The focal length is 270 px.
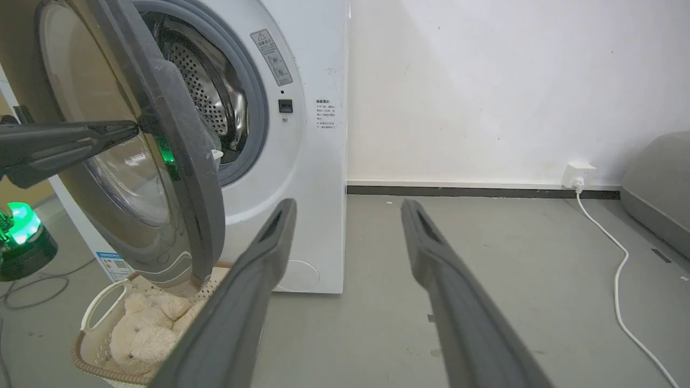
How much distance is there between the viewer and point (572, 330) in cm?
59.7

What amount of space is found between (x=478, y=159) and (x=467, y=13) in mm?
499

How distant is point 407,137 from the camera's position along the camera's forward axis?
0.971m

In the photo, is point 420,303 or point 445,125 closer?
point 420,303

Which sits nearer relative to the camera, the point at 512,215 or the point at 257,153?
the point at 257,153

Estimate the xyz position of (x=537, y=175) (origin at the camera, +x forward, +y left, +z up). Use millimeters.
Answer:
(1045, -773, 69)

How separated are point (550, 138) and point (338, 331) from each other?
3.296ft

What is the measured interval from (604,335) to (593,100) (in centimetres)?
76.8

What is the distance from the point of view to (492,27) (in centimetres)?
78.6

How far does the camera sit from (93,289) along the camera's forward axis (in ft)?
2.289

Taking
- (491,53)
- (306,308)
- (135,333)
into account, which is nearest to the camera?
(135,333)

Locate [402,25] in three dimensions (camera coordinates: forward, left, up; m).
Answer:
(0.793, -0.175, 0.511)

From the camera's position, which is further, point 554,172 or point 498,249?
point 554,172

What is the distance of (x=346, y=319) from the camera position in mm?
637

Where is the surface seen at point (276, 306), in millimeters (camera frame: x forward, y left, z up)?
(659, 170, -284)

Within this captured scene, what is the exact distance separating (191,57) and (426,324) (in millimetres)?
964

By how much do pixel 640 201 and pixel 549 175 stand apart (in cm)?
29.3

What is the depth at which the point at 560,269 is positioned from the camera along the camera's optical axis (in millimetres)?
760

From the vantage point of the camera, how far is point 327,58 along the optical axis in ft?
1.257

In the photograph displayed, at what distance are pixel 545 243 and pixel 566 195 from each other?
374mm

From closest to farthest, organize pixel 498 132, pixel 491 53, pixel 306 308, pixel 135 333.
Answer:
pixel 135 333 → pixel 306 308 → pixel 491 53 → pixel 498 132

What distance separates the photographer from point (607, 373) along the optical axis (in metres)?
0.510

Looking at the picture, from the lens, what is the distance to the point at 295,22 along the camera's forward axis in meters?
0.362
